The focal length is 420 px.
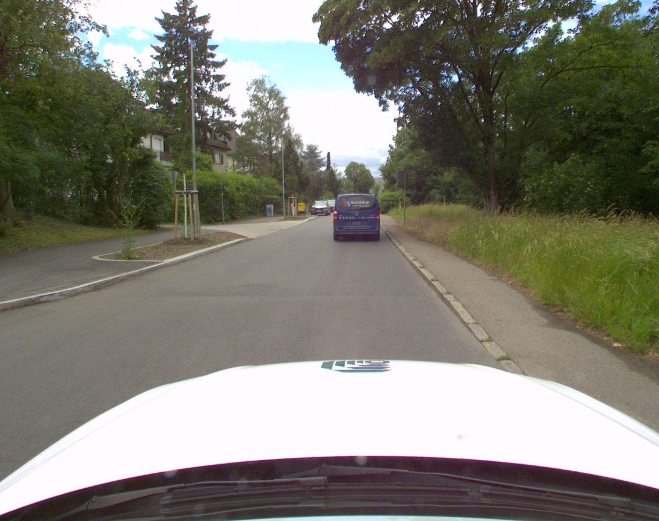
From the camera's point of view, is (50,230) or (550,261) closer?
(550,261)

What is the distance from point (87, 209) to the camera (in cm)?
1882

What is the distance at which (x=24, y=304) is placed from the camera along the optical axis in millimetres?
6888

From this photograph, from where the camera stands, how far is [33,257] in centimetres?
1167

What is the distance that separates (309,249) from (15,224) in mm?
10137

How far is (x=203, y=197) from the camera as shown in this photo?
2937 centimetres

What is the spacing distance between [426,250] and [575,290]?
7.19m

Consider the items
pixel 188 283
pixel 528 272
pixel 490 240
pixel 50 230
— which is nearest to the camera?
pixel 528 272

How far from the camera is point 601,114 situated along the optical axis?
22346mm

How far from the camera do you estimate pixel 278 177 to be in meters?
45.2

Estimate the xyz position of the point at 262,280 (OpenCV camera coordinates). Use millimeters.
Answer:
(-1292, 348, 8541)

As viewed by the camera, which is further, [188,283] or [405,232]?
[405,232]

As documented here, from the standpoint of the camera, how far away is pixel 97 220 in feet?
69.7

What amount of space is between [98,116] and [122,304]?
59.8 ft

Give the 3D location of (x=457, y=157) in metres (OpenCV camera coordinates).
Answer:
(6.22, -4.95, 19.64)

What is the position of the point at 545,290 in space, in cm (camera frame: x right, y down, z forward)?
(305, 41, 591)

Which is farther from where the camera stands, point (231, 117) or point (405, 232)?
point (231, 117)

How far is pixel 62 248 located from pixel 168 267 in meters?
5.88

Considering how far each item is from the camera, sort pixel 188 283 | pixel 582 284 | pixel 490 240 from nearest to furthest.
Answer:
pixel 582 284
pixel 188 283
pixel 490 240

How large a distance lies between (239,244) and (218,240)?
0.87m

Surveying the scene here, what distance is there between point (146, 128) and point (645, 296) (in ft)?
67.2

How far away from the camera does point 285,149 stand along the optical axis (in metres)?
49.1

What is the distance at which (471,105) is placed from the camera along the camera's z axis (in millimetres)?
17699
